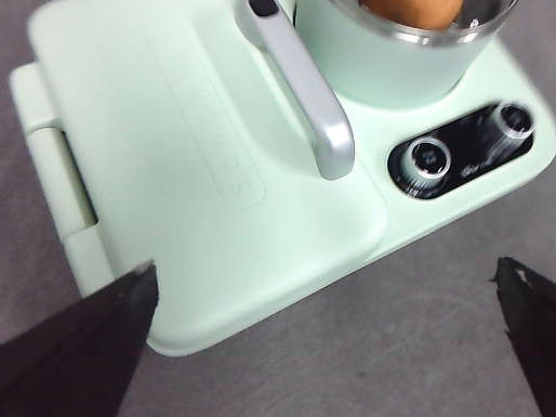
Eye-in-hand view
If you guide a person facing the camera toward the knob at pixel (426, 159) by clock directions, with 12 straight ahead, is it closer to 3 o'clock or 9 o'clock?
9 o'clock
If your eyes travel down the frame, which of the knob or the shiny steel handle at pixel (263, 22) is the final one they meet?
the knob
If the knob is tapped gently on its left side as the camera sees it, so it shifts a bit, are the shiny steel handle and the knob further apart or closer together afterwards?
further apart
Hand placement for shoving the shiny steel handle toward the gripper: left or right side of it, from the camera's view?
left
